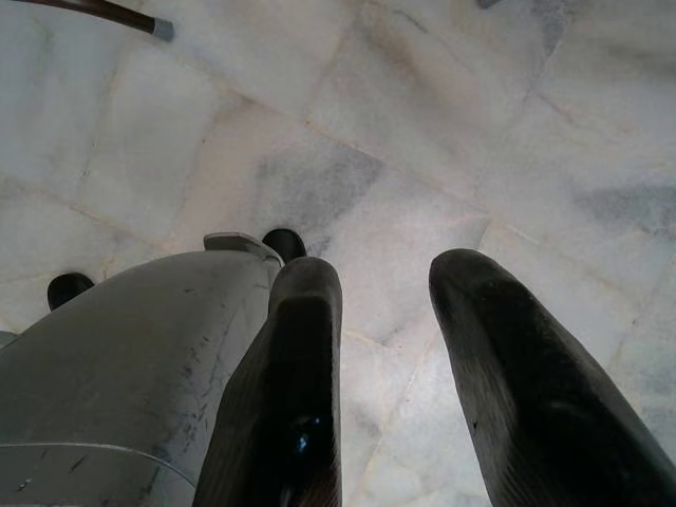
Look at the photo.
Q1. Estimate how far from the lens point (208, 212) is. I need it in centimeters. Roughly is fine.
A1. 63 cm

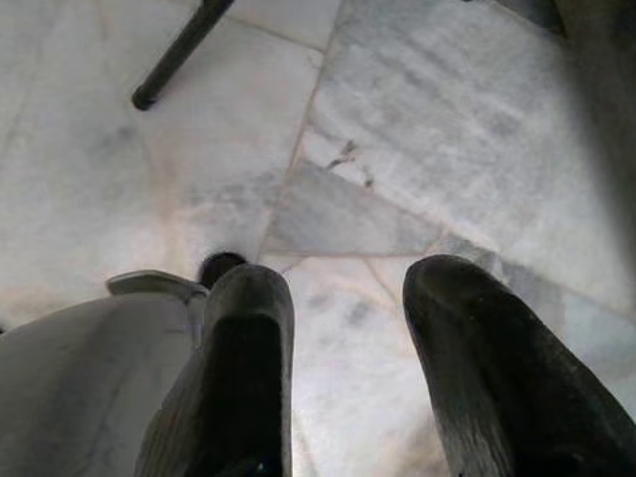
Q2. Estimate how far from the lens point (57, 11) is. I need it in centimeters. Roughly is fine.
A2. 61 cm

